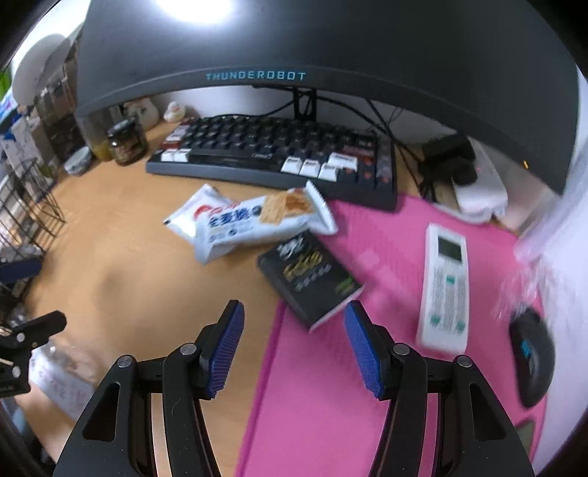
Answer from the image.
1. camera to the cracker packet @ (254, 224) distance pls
approximately 17.0 cm
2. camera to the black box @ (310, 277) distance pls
approximately 14.8 cm
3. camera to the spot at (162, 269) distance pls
approximately 17.7 cm
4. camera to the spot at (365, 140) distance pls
approximately 23.3 cm
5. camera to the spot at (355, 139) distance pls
approximately 23.3 cm
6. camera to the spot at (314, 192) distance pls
approximately 19.7 cm
